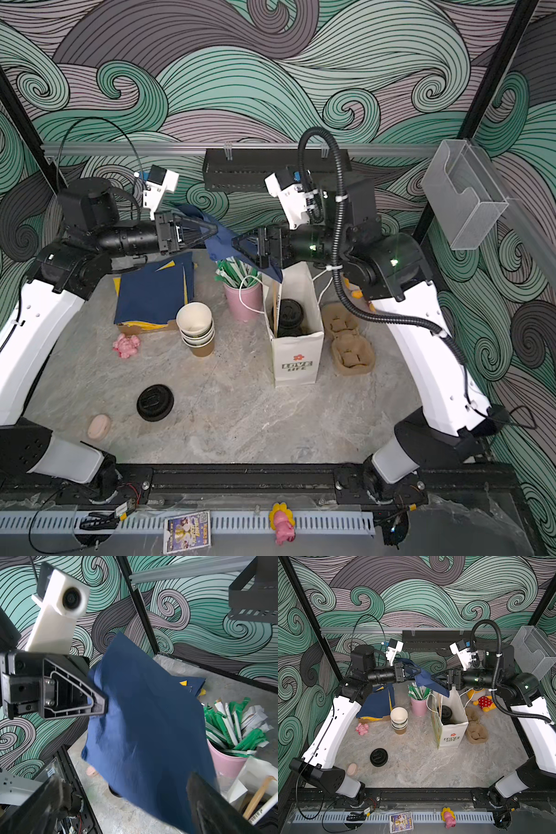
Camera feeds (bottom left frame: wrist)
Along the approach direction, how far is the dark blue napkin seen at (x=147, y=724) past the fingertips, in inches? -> 1.9
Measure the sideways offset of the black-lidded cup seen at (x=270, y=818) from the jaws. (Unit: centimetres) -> right 26.9
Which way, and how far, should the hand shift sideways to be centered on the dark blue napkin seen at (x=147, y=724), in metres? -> right 0.022
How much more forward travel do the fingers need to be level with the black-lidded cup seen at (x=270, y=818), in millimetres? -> 92
